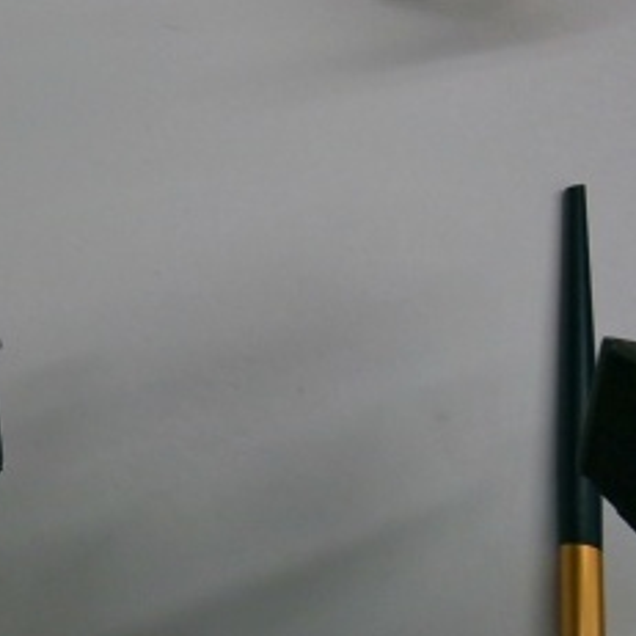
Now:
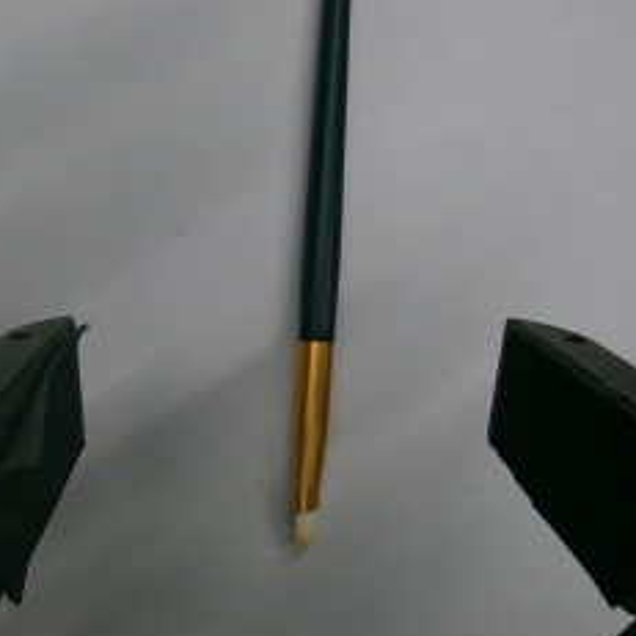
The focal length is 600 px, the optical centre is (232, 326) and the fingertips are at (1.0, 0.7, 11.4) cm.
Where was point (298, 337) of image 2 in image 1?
[558, 542]
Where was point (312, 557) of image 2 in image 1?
out of view
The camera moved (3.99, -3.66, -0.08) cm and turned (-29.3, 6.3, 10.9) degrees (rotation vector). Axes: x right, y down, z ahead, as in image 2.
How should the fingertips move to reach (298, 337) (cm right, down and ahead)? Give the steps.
In image 1: (558, 542)
Lens distortion: small
Corrected for the turn = (558, 542) rotated by (29.3, -6.3, -10.9) degrees = (474, 170)
Disparity in x = 474 - 298 = 176 px
Pixels from centre = 474 - 232 = 242 px
Depth = (focal length * move right - pixels from centre * move ahead) / disparity = (600 * 3.99 - 242 * (-0.08)) / 176 = (2394 - (-19.36)) / 176 = 2413.36 / 176 = 13.7 cm
Right of the camera = (x - centre x) * depth / focal length = (298 - 232) * 13.7 / 600 = 1.5 cm
Down from the camera = (y - centre y) * depth / focal length = (337 - 326) * 13.7 / 600 = 0.3 cm
From the fingertips = (right, down, depth) - fingertips = (1.5, 0.3, 13.7) - (1.0, 0.7, 11.4) = (0.5, -0.4, 2.3) cm
Between the fingers? no
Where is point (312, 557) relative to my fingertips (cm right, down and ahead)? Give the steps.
In image 1: out of view, so can't triangulate
Estimated depth: about 12.8 cm
Right of the camera = (x - centre x) * depth / focal length = (312 - 232) * 12.8 / 600 = 1.7 cm
Down from the camera = (y - centre y) * depth / focal length = (557 - 326) * 12.8 / 600 = 4.9 cm
From the fingertips = (right, down, depth) - fingertips = (1.7, 4.9, 12.8) - (1.0, 0.7, 11.4) = (0.7, 4.2, 1.4) cm
Between the fingers? no
